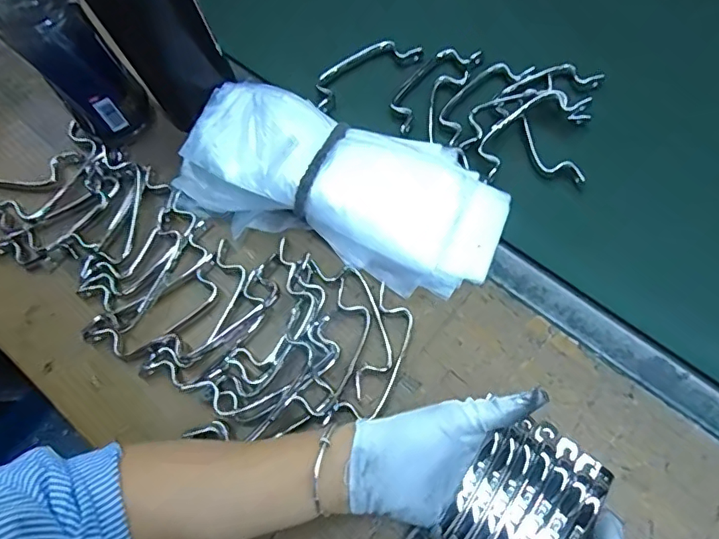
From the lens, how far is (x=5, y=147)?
0.564m

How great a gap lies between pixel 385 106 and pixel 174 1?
21.5 centimetres

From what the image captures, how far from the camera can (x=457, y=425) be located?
1.139 feet

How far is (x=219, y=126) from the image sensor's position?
471 millimetres

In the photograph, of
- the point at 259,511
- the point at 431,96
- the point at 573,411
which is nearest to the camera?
the point at 259,511

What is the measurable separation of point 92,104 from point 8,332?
0.215 meters

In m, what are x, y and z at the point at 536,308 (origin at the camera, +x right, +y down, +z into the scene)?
(0.152, 0.033, 0.443)

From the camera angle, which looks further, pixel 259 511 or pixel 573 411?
pixel 573 411

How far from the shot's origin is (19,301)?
0.501m

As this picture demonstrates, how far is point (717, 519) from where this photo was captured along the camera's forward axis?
37.1 cm

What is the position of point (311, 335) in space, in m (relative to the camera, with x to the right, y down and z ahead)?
(-0.039, 0.055, 0.444)

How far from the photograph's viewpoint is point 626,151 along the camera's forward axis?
0.913 meters

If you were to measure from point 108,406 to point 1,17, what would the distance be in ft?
1.012

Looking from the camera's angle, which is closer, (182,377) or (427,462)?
(427,462)

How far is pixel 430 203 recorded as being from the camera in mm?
460

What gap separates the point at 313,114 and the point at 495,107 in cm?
17.7

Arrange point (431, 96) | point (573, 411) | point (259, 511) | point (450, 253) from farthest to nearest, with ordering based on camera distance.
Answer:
point (431, 96)
point (450, 253)
point (573, 411)
point (259, 511)

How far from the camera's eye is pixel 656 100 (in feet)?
2.785

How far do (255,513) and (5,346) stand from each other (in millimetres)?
296

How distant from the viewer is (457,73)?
0.555 meters

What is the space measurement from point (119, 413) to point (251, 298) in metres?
0.144

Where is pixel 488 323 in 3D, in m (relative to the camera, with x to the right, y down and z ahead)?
(0.110, 0.046, 0.445)

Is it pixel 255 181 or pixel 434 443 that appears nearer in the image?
pixel 434 443
